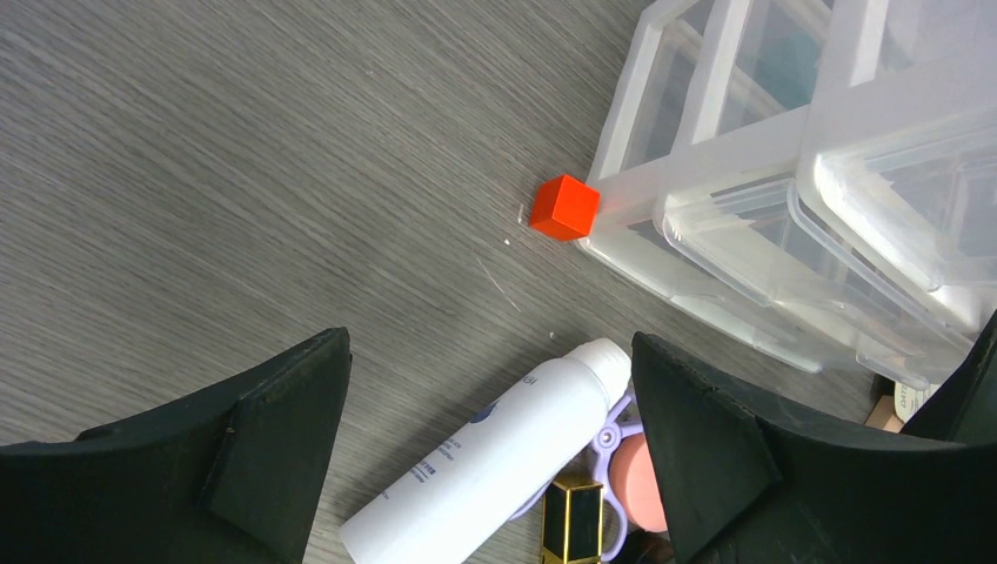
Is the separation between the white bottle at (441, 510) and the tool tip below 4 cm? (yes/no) No
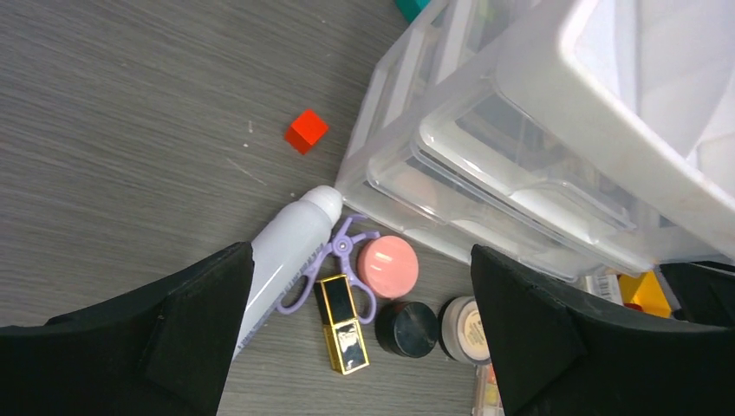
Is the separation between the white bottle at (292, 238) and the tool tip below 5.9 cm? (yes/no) No
